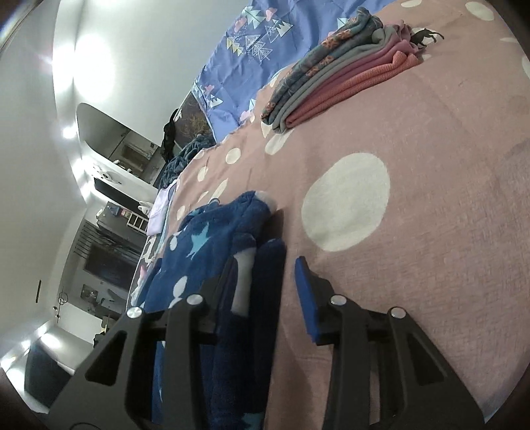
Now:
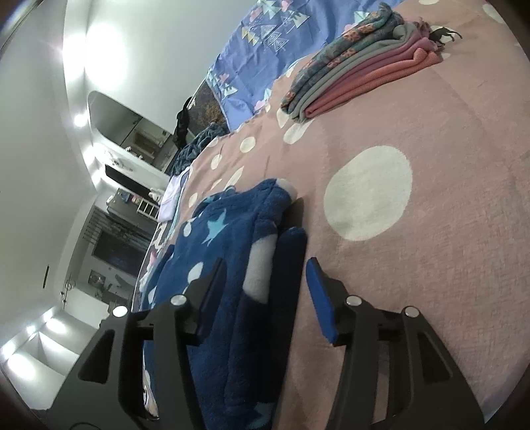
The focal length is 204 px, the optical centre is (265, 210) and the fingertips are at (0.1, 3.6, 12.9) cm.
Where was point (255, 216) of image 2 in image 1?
[233, 229]
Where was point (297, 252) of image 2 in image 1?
[276, 265]
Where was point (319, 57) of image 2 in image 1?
[298, 66]
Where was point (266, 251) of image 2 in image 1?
[245, 265]
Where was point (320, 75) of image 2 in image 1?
[299, 84]
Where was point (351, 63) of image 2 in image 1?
[330, 70]
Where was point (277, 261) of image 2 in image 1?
[255, 275]
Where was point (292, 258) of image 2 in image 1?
[271, 272]
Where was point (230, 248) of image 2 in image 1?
[211, 262]
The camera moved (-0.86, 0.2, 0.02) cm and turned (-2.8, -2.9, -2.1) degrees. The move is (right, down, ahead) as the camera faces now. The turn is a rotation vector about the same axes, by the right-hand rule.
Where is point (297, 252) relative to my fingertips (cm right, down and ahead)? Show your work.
In image 1: (276, 265)
Lens distortion: small
Without the rotation = (276, 265) rotated by (2.8, 2.9, 2.1) degrees = (284, 255)
Disparity in x = 284 − 297 = -13 px
Pixels from centre = 284 − 265 = 19 px
Depth = (focal length × move right − pixels from centre × move ahead) ÷ disparity = (204 × (-0.86) − 19 × 0.02) ÷ (-13) = (-175.44 − 0.38) ÷ (-13) = -175.82 ÷ (-13) = 13.5 cm
Right of the camera = (x − centre x) × depth ÷ focal length = (297 − 265) × 13.5 ÷ 204 = 2.1 cm
Down from the camera = (y − centre y) × depth ÷ focal length = (252 − 210) × 13.5 ÷ 204 = 2.8 cm
Offset = (right, down, depth) − fingertips = (2.1, 2.8, 13.5) − (0.1, 3.6, 12.9) = (2.0, -0.8, 0.6) cm
Between the fingers? maybe
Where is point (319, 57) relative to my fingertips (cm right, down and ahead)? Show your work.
In image 1: (298, 66)
Lens distortion: too large to triangulate
Estimated depth ≈ 19.2 cm
Right of the camera ≈ 6.7 cm
Down from the camera ≈ -18.8 cm
Offset = (right, down, depth) − fingertips = (6.7, -18.8, 19.2) − (0.1, 3.6, 12.9) = (6.6, -22.4, 6.3) cm
Between the fingers? no
